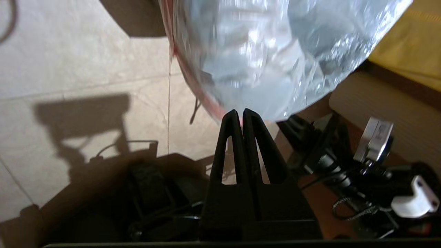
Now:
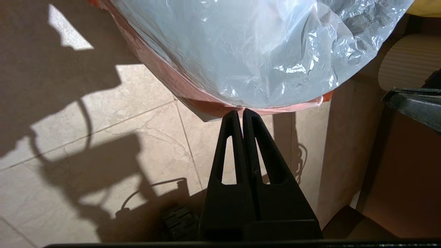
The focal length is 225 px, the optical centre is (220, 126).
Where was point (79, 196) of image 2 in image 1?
[62, 137]
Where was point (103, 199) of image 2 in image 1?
[82, 144]
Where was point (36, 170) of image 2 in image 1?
[32, 106]
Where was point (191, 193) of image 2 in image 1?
[158, 155]
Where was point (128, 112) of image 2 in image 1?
[127, 75]
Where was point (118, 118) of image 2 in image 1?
[117, 78]
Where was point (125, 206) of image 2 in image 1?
[100, 154]
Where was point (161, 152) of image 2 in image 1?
[144, 116]
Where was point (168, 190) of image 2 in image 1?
[140, 148]
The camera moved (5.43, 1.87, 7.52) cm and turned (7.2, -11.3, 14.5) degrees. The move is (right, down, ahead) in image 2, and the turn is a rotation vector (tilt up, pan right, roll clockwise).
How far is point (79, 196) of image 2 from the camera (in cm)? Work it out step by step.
Match in image 1: (62, 137)
Lens distortion: small
Corrected for the turn = (62, 137) rotated by (-7.2, 11.3, -14.5) degrees = (128, 194)
Parallax in x = 128 − 79 = 49 px
Pixels from centre = 128 − 220 = -92 px
Depth = (focal length × move right − pixels from centre × move ahead) / parallax = (225 × 5.43 − (-92) × 7.52) / 49 = (1221.75 − (-691.84)) / 49 = 1913.59 / 49 = 39.1 cm
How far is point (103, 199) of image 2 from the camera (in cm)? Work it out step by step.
Match in image 1: (82, 144)
Lens distortion: small
Corrected for the turn = (82, 144) rotated by (-7.2, 11.3, -14.5) degrees = (146, 196)
Parallax in x = 146 − 103 = 43 px
Pixels from centre = 146 − 220 = -74 px
Depth = (focal length × move right − pixels from centre × move ahead) / parallax = (225 × 5.43 − (-74) × 7.52) / 43 = (1221.75 − (-556.48)) / 43 = 1778.23 / 43 = 41.4 cm
